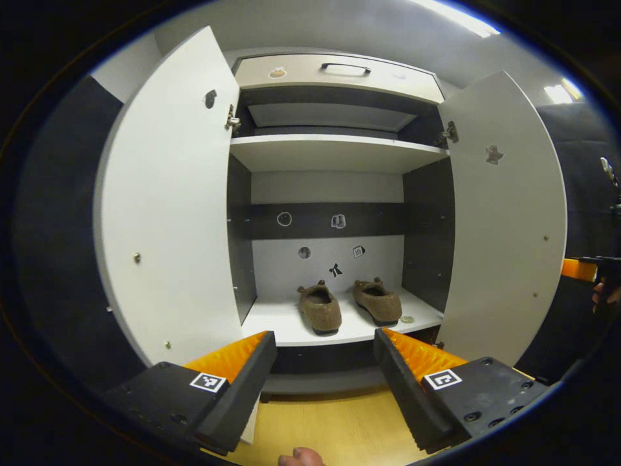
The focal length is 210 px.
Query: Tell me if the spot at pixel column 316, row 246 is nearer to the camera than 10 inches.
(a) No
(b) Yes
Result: (a)
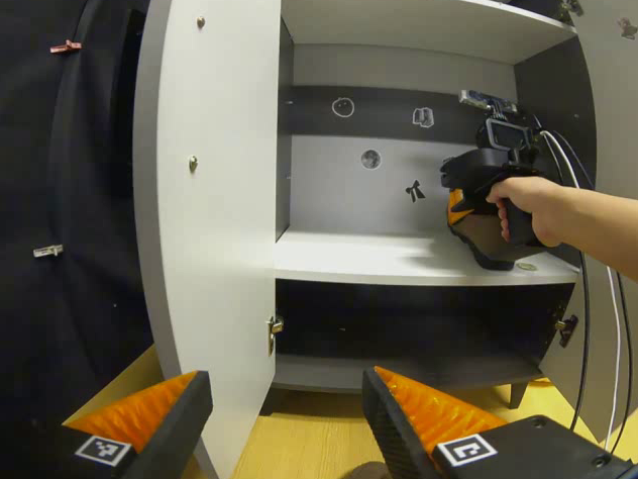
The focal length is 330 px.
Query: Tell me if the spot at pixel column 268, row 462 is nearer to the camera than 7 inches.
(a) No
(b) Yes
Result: (a)
